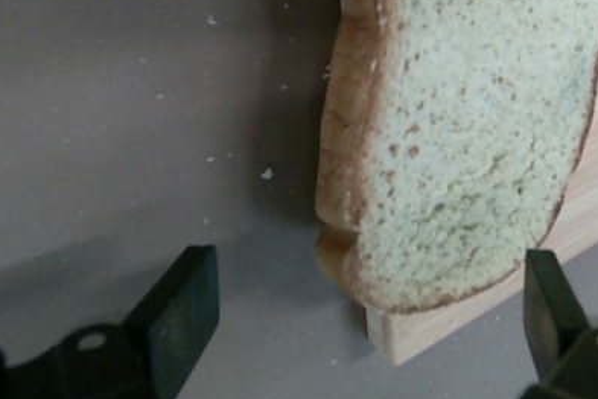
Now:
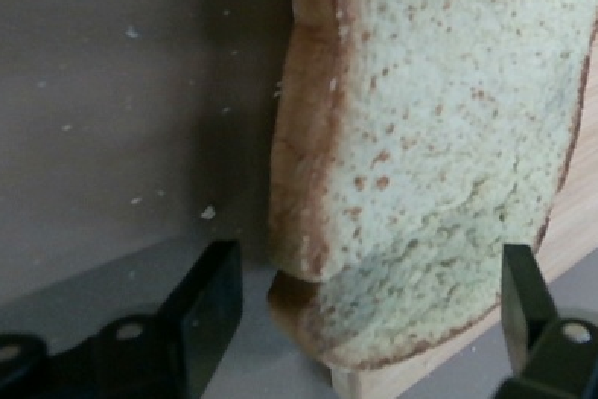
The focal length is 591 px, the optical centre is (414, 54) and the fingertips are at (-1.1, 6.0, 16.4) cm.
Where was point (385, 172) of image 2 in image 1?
[416, 143]
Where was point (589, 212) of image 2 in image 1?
out of view
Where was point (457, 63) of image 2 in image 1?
[479, 51]
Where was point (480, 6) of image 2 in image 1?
[499, 3]
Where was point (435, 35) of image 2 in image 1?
[460, 27]
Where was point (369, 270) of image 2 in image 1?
[401, 226]
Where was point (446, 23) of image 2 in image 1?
[470, 17]
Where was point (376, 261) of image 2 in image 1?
[407, 219]
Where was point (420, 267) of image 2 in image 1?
[445, 228]
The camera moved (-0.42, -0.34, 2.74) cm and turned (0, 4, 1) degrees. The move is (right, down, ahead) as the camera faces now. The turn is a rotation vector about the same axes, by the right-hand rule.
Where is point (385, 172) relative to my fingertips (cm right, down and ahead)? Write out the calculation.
Match in image 1: (416, 143)
Lens distortion: small
Without the rotation = (416, 143) rotated by (0, -4, -1) degrees = (376, 144)
Shift in y = 144 - 172 = -28 px
Pixels from centre = 144 - 54 = 90 px
Depth = (focal length × move down - pixels from centre × move ahead) / shift = (591 × (-0.34) - 90 × 2.74) / (-28) = (-200.94 - 246.6) / (-28) = -447.54 / (-28) = 16.0 cm
Right of the camera = (x - centre x) × depth / focal length = (385 - 414) × 16.0 / 591 = -0.8 cm
Down from the camera = (y - centre y) × depth / focal length = (172 - 54) × 16.0 / 591 = 3.2 cm
From the fingertips = (right, down, depth) - fingertips = (-0.8, 3.2, 16.0) - (-1.1, 6.0, 16.4) = (0.3, -2.8, -0.4) cm
Between the fingers? no
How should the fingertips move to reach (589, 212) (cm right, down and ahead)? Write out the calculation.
Match in image 1: out of view, so can't triangulate
Depth by eye ≈ 27.0 cm
Right of the camera = (x - centre x) × depth / focal length = (589 - 414) × 27.0 / 591 = 8.0 cm
Down from the camera = (y - centre y) × depth / focal length = (212 - 54) × 27.0 / 591 = 7.2 cm
From the fingertips = (right, down, depth) - fingertips = (8.0, 7.2, 27.0) - (-1.1, 6.0, 16.4) = (9.1, 1.2, 10.6) cm
Between the fingers? no
